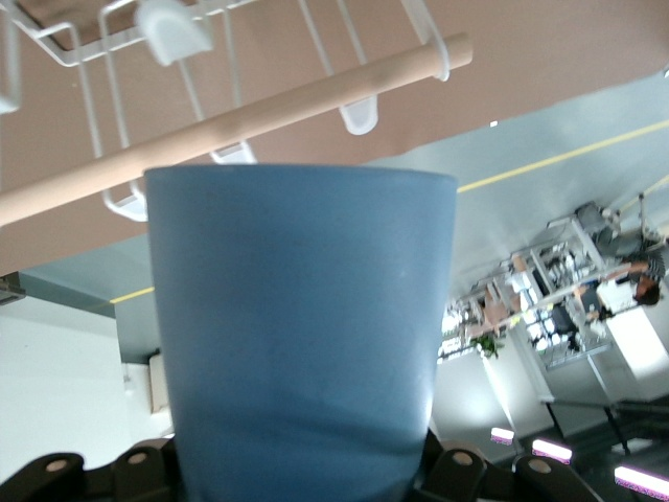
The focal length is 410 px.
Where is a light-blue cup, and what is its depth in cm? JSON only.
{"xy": [300, 325], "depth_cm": 7.9}
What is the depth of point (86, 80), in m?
0.306
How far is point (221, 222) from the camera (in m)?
0.074
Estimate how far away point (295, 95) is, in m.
0.179
